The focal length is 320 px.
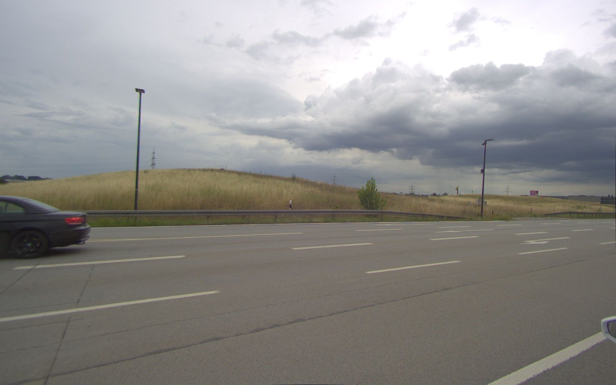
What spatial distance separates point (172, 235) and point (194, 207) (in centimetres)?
1049

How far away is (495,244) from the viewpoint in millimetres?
10517

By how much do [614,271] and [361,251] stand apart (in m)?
5.48

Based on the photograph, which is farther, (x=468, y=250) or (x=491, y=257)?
(x=468, y=250)

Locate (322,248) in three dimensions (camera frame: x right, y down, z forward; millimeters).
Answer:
(353, 1454, 8939)

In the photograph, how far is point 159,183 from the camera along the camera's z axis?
88.7ft

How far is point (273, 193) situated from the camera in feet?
83.9

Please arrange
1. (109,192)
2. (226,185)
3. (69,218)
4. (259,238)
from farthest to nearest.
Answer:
1. (226,185)
2. (109,192)
3. (259,238)
4. (69,218)

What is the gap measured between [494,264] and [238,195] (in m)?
19.5

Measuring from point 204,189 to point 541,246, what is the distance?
855 inches

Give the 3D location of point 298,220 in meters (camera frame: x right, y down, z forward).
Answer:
(-0.72, 1.51, 19.50)

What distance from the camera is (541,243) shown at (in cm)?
1114

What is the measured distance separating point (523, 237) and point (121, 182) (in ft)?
90.6

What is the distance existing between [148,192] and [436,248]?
68.3 ft

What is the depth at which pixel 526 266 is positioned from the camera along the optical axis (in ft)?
23.5

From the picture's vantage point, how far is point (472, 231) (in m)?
14.6

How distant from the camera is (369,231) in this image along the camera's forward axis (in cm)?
1372

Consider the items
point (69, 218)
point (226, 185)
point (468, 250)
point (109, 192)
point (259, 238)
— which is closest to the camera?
point (69, 218)

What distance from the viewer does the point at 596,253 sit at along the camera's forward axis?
9.20 m

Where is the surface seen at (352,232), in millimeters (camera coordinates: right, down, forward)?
(1781, 1511, 13290)

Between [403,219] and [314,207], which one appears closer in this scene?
[403,219]

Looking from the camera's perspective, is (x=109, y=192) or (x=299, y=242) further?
(x=109, y=192)

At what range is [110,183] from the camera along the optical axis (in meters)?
24.5
